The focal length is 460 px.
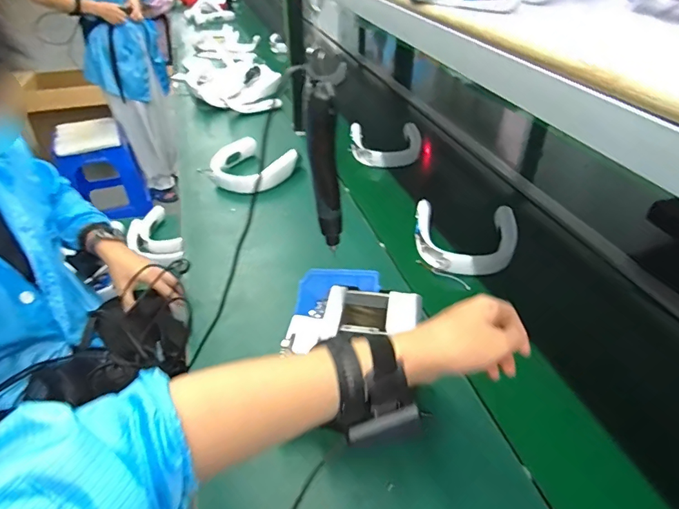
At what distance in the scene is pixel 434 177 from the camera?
8.155ft

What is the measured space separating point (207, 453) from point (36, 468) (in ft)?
0.390

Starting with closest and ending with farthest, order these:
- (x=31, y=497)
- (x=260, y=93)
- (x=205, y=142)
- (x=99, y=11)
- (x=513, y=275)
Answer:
1. (x=31, y=497)
2. (x=513, y=275)
3. (x=205, y=142)
4. (x=260, y=93)
5. (x=99, y=11)

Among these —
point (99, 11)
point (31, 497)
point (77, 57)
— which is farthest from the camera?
point (77, 57)

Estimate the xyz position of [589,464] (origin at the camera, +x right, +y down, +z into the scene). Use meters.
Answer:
(0.408, 0.343, 0.745)

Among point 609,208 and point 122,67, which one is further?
point 122,67

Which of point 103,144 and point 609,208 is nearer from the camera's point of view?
point 609,208

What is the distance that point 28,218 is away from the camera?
774 millimetres

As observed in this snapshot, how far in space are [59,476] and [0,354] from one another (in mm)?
557

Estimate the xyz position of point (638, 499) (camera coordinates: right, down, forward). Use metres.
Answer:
(0.441, 0.361, 0.671)

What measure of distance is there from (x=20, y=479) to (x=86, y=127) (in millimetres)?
2375

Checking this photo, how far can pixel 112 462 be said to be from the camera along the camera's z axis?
0.296 metres

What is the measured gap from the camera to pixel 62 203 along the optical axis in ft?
3.124

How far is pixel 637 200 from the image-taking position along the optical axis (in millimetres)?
1549

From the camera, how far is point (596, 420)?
0.771 metres

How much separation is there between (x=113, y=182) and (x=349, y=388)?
8.607 feet

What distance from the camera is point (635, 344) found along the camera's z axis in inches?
30.40

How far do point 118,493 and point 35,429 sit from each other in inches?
2.63

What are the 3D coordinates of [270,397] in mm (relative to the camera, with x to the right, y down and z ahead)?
(-55, 114, 367)

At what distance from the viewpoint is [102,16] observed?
2.092 m

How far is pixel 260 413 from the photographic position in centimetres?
36.2

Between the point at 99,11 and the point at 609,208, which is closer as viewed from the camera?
the point at 609,208

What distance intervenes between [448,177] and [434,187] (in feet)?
0.294
